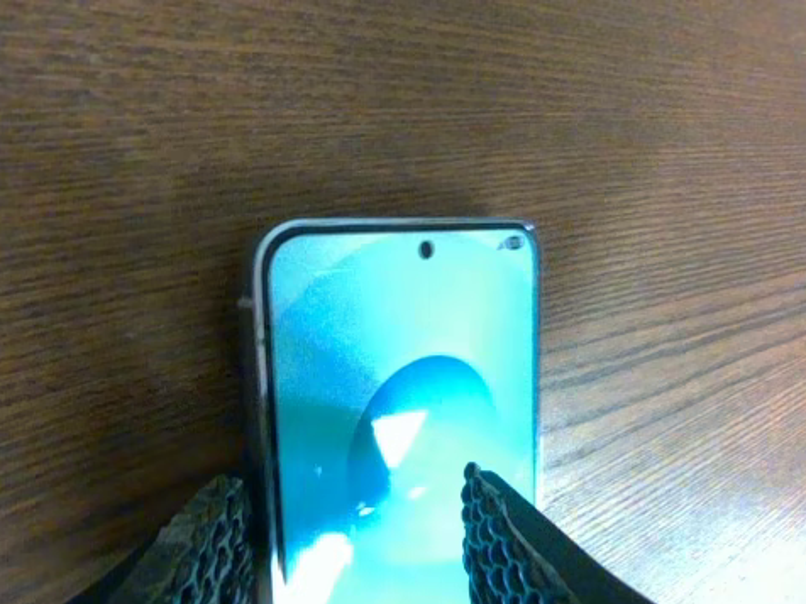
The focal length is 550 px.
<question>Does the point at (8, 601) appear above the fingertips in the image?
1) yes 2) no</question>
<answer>2) no</answer>
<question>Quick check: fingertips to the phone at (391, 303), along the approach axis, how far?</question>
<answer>1.9 centimeters</answer>
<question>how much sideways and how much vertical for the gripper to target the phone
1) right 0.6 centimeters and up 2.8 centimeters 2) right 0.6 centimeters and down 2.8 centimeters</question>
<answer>1) right 0.6 centimeters and up 2.8 centimeters</answer>
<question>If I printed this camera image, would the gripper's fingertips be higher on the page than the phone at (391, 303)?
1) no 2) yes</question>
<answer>1) no</answer>
